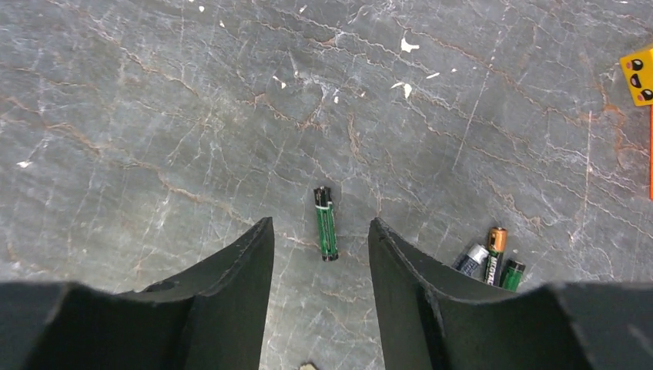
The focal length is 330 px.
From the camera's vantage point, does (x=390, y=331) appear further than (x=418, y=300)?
Yes

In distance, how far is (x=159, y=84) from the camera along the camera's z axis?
0.185 meters

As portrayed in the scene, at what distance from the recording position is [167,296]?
6.3 cm

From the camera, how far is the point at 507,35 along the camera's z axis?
195 mm

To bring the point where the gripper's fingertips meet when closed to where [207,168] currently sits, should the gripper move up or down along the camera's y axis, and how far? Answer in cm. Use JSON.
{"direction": "up", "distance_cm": 2.7}

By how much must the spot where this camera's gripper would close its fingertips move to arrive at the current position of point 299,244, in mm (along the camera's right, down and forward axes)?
(-14, 18, 50)

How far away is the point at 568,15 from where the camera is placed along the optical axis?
0.645ft

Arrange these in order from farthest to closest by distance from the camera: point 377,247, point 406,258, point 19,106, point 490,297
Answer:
point 19,106 → point 377,247 → point 406,258 → point 490,297

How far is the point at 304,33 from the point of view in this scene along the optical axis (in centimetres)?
18.8

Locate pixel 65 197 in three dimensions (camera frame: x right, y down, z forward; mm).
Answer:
(-148, 7, 188)

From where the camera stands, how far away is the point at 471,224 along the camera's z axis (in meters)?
0.205

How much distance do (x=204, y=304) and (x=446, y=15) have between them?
0.658 ft

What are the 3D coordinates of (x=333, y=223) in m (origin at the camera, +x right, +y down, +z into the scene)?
(0.005, 0.022, 0.195)

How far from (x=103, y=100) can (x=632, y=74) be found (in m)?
0.309

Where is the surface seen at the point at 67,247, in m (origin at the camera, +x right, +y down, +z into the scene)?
(-0.149, 0.036, 0.191)

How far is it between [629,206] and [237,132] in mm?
250

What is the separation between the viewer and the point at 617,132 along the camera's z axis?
0.675 ft

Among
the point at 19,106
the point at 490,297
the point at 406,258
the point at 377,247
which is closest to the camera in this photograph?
the point at 490,297

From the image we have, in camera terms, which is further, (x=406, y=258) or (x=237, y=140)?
(x=237, y=140)

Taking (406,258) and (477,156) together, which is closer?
(406,258)

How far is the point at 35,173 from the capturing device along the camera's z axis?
18.6cm

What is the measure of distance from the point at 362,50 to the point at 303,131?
0.057 meters

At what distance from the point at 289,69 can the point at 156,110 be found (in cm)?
7.8

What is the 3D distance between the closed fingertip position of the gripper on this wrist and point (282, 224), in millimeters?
54

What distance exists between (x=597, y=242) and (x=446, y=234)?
102 millimetres

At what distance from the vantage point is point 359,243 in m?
0.202

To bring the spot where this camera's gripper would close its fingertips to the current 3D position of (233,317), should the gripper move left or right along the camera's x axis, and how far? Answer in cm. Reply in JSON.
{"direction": "left", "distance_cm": 2.1}
